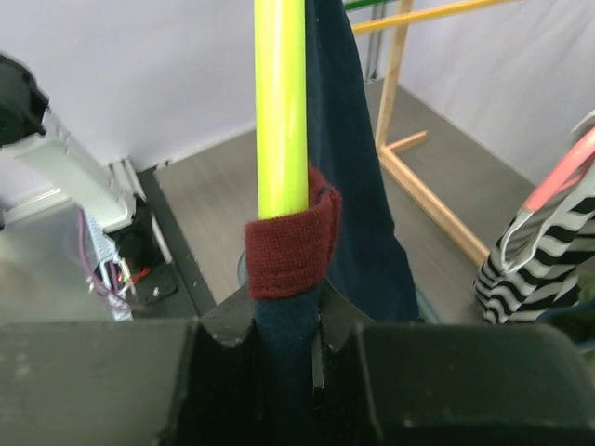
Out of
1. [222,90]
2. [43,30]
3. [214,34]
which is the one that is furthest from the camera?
[222,90]

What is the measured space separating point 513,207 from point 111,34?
869 millimetres

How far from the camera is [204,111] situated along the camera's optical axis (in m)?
0.906

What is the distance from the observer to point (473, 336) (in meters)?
0.033

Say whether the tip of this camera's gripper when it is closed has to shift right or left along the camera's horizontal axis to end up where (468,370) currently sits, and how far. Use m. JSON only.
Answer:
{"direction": "right", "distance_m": 0.017}

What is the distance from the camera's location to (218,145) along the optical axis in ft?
2.966

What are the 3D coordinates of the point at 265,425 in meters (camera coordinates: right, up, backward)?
(-0.008, -0.046, -0.083)

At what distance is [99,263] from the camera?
0.716 m

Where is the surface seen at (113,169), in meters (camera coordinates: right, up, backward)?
(-0.443, 0.127, -0.867)

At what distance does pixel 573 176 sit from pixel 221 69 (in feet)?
2.511

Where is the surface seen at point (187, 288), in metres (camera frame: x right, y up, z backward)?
(-0.208, -0.123, -0.678)

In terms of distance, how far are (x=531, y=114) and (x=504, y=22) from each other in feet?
0.608

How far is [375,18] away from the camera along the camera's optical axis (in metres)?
0.952

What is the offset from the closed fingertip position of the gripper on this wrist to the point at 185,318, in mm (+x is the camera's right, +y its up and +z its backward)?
(-197, -151, -492)

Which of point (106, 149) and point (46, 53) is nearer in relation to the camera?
point (46, 53)

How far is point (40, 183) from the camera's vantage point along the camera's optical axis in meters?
0.810

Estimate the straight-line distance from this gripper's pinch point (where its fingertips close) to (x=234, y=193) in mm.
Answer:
676

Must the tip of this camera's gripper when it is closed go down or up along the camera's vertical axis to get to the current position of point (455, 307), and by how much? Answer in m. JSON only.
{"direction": "down", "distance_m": 0.128}

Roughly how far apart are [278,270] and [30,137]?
18.50 inches

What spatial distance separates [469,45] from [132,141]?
31.29 inches

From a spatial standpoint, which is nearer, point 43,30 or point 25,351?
point 25,351

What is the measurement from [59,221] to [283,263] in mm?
876

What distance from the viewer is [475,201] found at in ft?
2.502

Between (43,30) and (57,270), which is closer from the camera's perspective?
(43,30)

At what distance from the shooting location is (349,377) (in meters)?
0.044

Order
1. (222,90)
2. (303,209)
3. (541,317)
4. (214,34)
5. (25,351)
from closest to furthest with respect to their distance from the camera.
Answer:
(25,351)
(303,209)
(541,317)
(214,34)
(222,90)

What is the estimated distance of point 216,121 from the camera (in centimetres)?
94.4
